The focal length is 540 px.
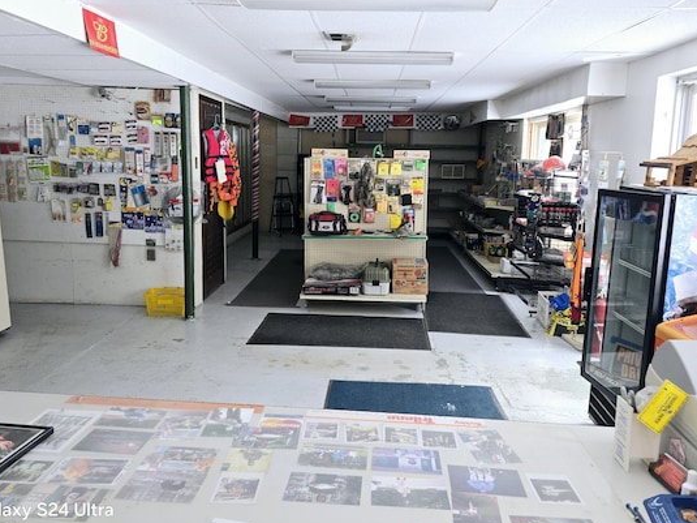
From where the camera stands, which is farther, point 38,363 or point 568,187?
point 568,187

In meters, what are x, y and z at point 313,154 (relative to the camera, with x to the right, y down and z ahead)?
(-0.42, -1.27, 6.43)

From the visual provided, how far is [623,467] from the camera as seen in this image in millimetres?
1837

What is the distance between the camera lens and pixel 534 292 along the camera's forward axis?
276 inches

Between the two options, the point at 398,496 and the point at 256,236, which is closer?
the point at 398,496

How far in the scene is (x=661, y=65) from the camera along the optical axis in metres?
4.53

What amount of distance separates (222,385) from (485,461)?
9.03 ft

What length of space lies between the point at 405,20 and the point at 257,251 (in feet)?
19.6

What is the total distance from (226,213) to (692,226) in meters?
5.47

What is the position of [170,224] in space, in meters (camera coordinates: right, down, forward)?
(-1.98, -0.41, 6.05)

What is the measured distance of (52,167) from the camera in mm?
5993

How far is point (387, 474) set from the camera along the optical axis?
70.1 inches

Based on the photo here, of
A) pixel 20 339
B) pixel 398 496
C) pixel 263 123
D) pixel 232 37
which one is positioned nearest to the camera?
pixel 398 496

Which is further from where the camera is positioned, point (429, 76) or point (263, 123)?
point (263, 123)

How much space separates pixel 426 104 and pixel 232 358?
270 inches

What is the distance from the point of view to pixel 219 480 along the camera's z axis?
1.74 meters

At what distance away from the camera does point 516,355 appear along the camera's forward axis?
16.1ft

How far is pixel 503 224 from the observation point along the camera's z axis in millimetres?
9696

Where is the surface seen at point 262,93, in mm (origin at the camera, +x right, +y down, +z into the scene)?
(-1360, -2661, 8547)

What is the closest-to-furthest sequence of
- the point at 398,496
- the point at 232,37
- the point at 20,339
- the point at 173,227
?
the point at 398,496, the point at 232,37, the point at 20,339, the point at 173,227

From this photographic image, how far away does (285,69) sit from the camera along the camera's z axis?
604 cm

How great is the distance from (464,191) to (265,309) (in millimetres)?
6709

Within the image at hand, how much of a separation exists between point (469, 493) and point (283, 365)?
305cm
